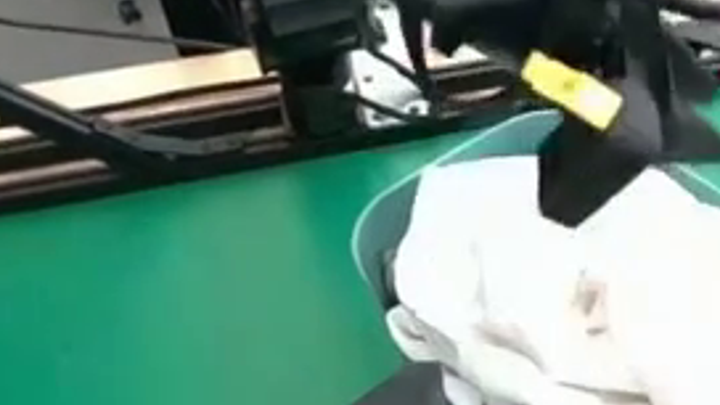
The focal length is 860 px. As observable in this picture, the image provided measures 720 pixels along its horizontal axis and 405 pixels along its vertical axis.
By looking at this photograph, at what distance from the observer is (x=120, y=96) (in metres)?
0.82

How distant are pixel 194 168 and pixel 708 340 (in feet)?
1.57

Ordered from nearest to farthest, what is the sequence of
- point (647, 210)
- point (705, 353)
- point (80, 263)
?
point (705, 353) → point (647, 210) → point (80, 263)

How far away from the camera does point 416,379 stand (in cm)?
9.9

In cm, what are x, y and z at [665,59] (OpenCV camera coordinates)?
(12.8, -6.1, 34.8)

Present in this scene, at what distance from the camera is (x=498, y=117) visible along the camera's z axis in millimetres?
733

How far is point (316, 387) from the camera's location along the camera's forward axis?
1.844 feet

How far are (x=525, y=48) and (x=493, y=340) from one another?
152mm

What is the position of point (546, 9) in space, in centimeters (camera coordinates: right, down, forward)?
(7.0, -7.3, 31.9)

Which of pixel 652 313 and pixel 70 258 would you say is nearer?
pixel 652 313

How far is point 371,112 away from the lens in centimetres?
73.2

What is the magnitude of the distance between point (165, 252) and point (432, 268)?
29.1 cm

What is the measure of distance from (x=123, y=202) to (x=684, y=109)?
491 millimetres

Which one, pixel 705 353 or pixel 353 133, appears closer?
pixel 705 353

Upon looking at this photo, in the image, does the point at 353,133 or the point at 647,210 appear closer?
the point at 647,210

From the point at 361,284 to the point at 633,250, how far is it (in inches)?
9.77

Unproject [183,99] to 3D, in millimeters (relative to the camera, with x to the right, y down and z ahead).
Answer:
(-149, -89, 803)

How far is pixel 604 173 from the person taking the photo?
31.3 centimetres

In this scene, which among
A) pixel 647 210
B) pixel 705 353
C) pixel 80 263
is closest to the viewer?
pixel 705 353

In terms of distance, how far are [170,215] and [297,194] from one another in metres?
0.10

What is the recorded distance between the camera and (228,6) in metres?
0.98

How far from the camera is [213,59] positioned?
86.1 cm

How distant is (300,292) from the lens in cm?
62.8
